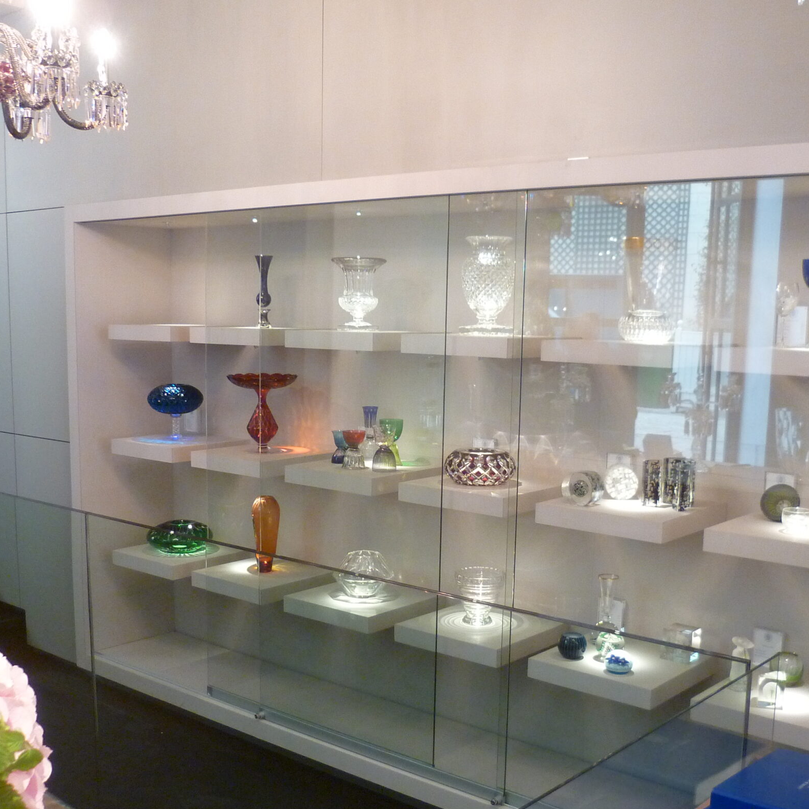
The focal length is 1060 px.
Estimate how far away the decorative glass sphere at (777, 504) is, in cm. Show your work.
Edge pixels: (763, 514), (794, 487)
Actual span ≈ 11.5 cm
Apparent span = √((794 − 763)² + (514 − 487)²) = 41 px
Distance = focal length × actual span / apparent span = 1060 × 11.5 / 41 = 297.3 cm
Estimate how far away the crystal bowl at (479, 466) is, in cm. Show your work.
Edge pixels: (443, 466), (516, 466)
Actual span ≈ 23.8 cm
Apparent span = 516 − 443 = 73 px
Distance = focal length × actual span / apparent span = 1060 × 23.8 / 73 = 345.6 cm
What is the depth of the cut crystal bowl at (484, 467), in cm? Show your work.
Edge pixels: (443, 467), (516, 467)
Actual span ≈ 23.8 cm
Apparent span = 516 − 443 = 73 px
Distance = focal length × actual span / apparent span = 1060 × 23.8 / 73 = 345.6 cm
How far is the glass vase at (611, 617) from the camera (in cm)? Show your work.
Edge pixels: (607, 573), (604, 661)
Actual span ≈ 26.3 cm
Apparent span = √((607 − 604)² + (661 − 573)²) = 88 px
Distance = focal length × actual span / apparent span = 1060 × 26.3 / 88 = 316.8 cm
